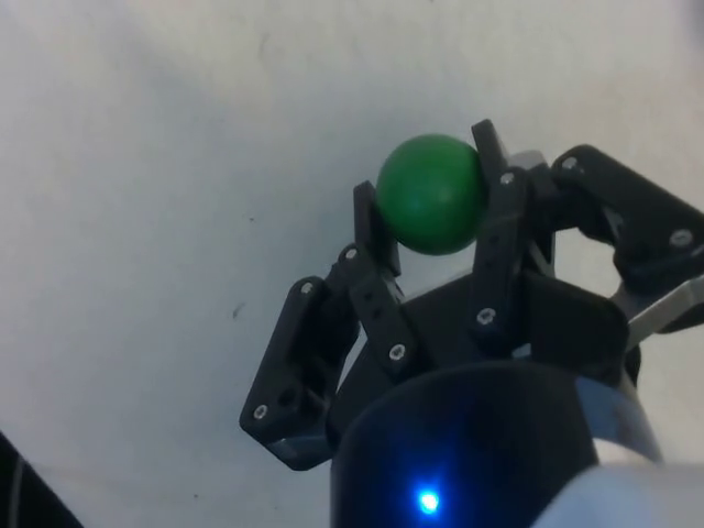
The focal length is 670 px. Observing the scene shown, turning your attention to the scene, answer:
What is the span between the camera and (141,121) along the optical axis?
0.350m

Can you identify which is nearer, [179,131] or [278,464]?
[179,131]

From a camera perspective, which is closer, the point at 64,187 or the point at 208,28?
the point at 208,28

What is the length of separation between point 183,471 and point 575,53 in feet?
1.373

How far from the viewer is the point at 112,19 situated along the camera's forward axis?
318 mm

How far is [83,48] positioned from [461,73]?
0.603 ft

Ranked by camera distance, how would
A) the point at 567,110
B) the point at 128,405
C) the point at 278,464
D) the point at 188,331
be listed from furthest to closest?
the point at 278,464
the point at 128,405
the point at 188,331
the point at 567,110

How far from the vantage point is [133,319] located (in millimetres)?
439

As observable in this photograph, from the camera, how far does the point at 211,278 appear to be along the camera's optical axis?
1.357ft

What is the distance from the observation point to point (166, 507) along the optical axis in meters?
0.570

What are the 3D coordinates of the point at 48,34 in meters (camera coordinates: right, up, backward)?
(-0.147, 0.116, -0.325)

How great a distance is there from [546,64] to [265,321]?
0.747ft

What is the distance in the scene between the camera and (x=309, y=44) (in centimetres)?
32.0

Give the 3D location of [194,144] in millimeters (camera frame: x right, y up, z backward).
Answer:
(-85, 70, -357)

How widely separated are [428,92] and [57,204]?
0.219m

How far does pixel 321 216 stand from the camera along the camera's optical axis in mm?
379

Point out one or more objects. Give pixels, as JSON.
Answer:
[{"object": "green ball", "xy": [429, 195]}]

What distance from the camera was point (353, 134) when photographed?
347 millimetres
